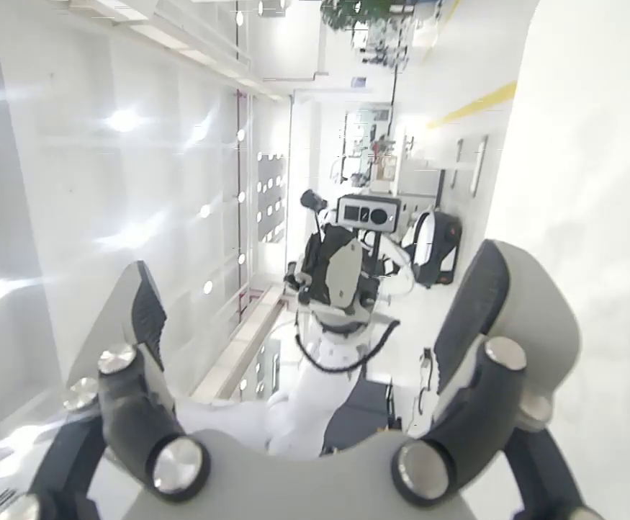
Okay, the spot at (39, 104) versus the spot at (455, 253): which one's closer to the camera? Use a full sentence.
Checking the spot at (39, 104) against the spot at (455, 253), the one with less depth is the spot at (455, 253).
What distance separates the spot at (57, 196) from the camera? Measure in m. Use a full sentence.
The photo places the spot at (57, 196) at a depth of 4.27 metres.
Guess how far the spot at (89, 45) is from the lens. Measure in m. Use a full sentence.
The distance between the lens and the spot at (89, 45) is 4.39 metres.
Please report the distance between the lens and the spot at (29, 336). Measure in m. Use a full sentence.
In this image, the depth of the spot at (29, 336) is roughly 4.40 metres.
The spot at (39, 6) — depth? Measure in m. Use a full sentence.
The spot at (39, 6) lies at roughly 3.85 metres from the camera.
The spot at (79, 95) is less than 3 metres from camera, true? Return a boolean.
False
